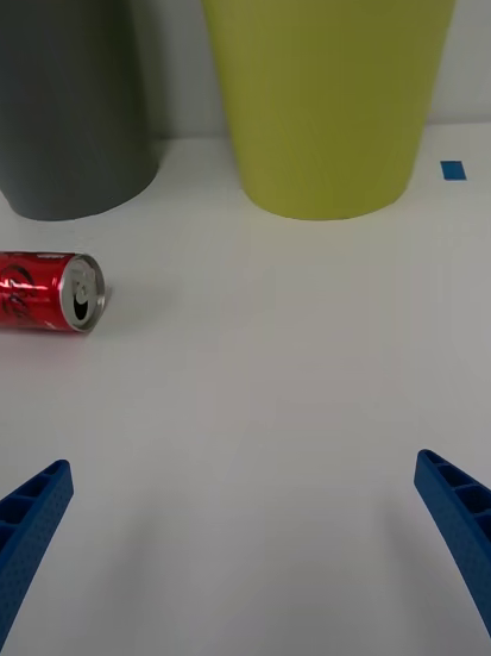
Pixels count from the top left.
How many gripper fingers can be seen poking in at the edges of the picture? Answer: Two fingers
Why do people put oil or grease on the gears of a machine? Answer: It reduces friction between the gear teeth, so they run smoothly and wear out more slowly.
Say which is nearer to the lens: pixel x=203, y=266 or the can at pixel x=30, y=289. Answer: can at pixel x=30, y=289
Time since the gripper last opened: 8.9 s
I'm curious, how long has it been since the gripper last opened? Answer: 8.9 s
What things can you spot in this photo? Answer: There is a red drink can on its side, a dark gray bin, a yellow-green bin, a small blue square and two blue gripper fingers on or above a white surface.
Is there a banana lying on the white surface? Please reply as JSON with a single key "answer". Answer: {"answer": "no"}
